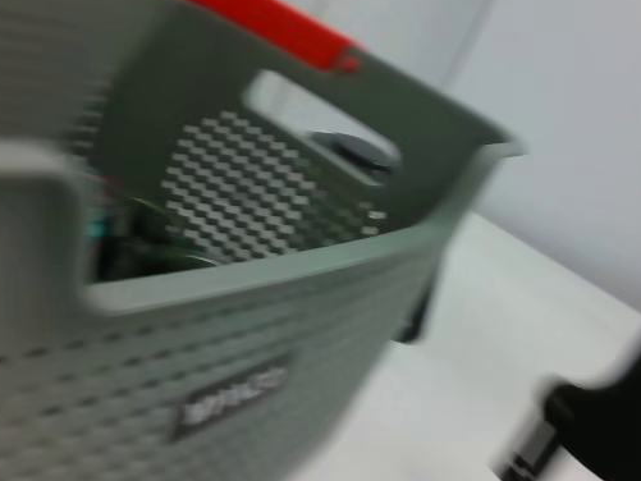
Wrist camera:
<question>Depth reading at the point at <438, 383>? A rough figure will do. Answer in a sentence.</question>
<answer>The point at <438, 383> sits about 0.54 m away.</answer>
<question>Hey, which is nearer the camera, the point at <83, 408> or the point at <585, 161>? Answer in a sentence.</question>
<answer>I'd say the point at <83, 408>.</answer>
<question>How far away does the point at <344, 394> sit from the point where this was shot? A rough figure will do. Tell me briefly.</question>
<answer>0.37 m.</answer>
